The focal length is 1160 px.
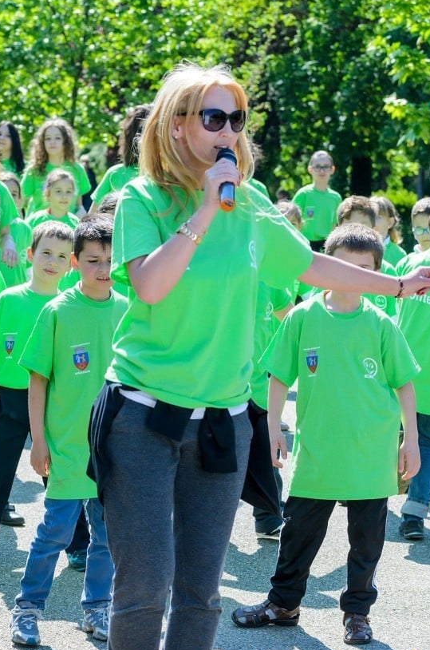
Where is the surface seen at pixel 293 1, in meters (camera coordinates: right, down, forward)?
(1.60, -6.52, 23.47)

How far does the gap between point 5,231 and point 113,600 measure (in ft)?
16.6

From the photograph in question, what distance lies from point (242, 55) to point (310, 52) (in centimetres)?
207

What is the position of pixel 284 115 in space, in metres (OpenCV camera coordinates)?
(1.39, -4.20, 23.25)

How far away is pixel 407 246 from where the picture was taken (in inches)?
843

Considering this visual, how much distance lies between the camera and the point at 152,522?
3.23 metres

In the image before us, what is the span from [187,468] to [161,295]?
56 cm

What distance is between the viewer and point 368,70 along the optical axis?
71.7 feet

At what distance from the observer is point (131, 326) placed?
332 centimetres

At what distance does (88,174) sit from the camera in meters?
15.9

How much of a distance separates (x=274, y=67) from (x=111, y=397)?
67.0 ft

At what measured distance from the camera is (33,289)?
5.73 metres

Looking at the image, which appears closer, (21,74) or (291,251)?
(291,251)

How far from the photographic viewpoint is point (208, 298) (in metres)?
3.22

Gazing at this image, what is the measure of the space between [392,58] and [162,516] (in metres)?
12.7

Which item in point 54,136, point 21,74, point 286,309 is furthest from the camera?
point 21,74

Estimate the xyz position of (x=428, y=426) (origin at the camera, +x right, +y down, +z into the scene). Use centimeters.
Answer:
(122, 58, 657)

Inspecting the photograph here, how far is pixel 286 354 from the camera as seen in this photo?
4.92 meters

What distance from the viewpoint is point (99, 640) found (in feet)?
15.3

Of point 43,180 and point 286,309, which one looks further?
point 43,180

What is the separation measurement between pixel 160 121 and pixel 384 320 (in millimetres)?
1900

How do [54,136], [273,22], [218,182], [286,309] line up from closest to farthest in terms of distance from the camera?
[218,182] → [286,309] → [54,136] → [273,22]

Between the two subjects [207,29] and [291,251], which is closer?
[291,251]
